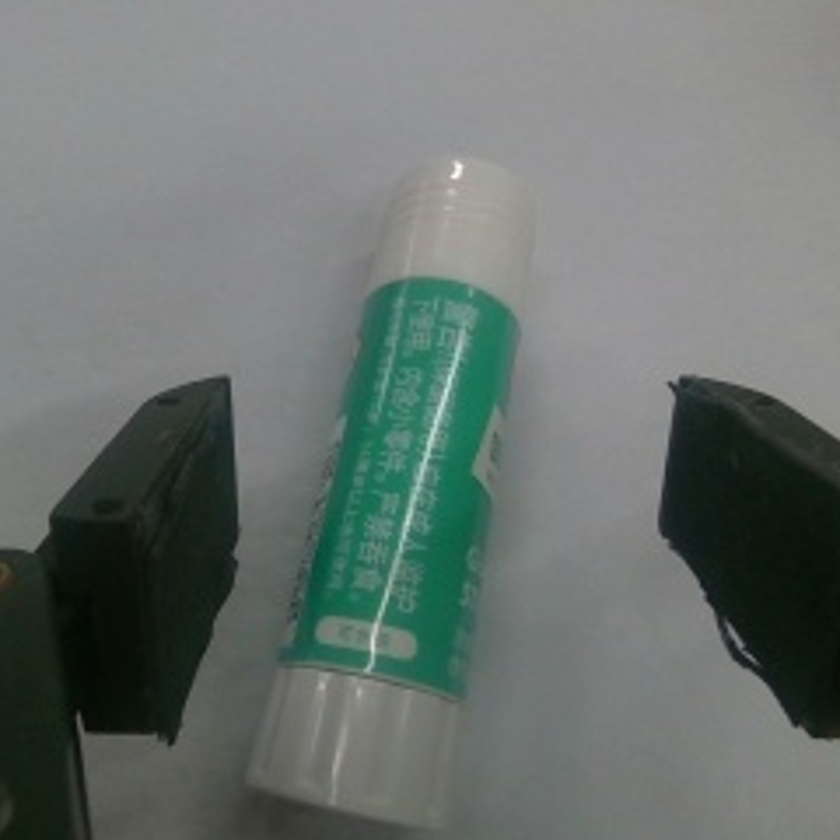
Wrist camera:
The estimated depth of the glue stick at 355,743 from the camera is 3.4 in.
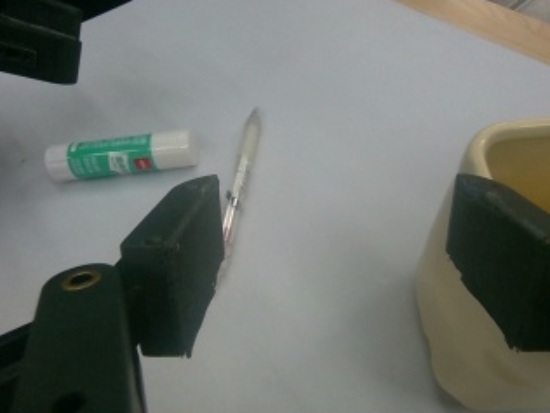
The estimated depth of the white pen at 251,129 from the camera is 11.0 in.
